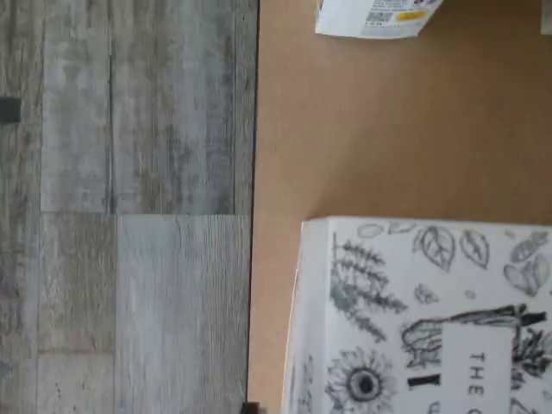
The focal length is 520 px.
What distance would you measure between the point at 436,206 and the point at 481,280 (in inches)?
7.47

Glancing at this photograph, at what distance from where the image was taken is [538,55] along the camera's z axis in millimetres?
294

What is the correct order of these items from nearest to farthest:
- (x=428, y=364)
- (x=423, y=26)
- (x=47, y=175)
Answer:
(x=428, y=364), (x=423, y=26), (x=47, y=175)

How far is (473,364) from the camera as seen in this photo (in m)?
0.109

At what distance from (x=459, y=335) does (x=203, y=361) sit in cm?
28.2

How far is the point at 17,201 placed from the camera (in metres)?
0.364

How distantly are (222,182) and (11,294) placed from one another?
16.5 centimetres

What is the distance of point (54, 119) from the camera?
0.365 m

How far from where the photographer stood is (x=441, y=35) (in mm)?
294

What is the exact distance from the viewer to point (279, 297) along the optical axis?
0.959 feet

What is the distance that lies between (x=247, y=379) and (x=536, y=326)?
0.282 m

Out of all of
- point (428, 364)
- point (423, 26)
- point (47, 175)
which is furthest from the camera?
point (47, 175)

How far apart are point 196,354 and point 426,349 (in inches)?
10.99

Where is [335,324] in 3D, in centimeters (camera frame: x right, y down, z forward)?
(1.1, 2.3, 11.2)

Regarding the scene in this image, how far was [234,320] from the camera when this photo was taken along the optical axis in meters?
0.365

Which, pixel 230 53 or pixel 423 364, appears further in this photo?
pixel 230 53

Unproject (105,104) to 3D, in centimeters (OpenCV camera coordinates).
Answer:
(-12.4, -7.8, 36.6)

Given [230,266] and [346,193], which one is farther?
[230,266]

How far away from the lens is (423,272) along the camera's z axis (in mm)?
111

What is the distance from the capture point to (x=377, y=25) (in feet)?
0.885

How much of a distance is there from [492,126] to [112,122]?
24.8cm

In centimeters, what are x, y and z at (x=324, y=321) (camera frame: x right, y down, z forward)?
(0.9, 2.3, 11.4)

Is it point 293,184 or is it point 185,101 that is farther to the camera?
point 185,101
